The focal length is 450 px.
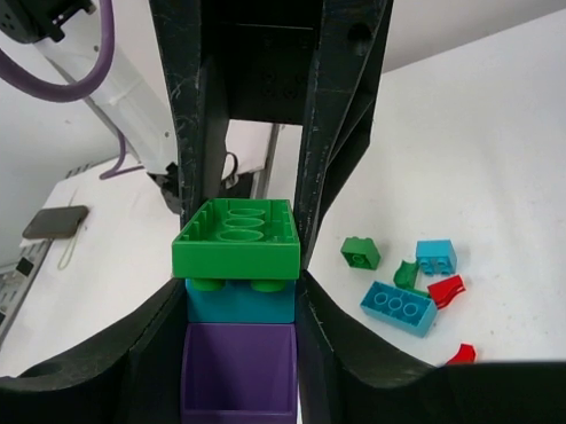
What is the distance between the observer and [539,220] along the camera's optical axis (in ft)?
1.464

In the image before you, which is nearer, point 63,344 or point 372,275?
point 372,275

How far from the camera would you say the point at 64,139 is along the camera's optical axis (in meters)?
1.066

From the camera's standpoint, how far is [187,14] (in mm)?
149

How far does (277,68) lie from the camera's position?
19.0 cm

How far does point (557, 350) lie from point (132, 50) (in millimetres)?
764

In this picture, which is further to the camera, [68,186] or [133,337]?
[68,186]

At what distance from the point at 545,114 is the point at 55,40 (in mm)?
534

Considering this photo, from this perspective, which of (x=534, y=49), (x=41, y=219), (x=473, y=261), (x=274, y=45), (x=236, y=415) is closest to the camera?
(x=236, y=415)

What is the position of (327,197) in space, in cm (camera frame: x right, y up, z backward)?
(1.7, 0.6, -18.2)

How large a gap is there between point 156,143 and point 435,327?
14.26 inches

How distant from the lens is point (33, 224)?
3.273 ft

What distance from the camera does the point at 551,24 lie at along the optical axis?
63.0 centimetres

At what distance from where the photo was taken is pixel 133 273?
705 mm

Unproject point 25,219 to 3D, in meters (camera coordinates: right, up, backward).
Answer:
(-0.762, -0.022, -1.298)

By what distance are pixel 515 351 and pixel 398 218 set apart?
19.5cm

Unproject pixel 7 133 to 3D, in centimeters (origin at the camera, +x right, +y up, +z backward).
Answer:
(-67.0, 19.1, -106.4)

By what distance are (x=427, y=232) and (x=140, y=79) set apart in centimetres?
36.1

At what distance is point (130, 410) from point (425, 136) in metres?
0.583

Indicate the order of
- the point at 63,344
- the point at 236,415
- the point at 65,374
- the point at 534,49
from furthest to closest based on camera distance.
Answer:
the point at 63,344 → the point at 534,49 → the point at 236,415 → the point at 65,374

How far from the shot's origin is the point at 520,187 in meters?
0.481

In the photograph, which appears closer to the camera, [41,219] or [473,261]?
[473,261]

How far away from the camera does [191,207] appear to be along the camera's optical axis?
0.160 metres
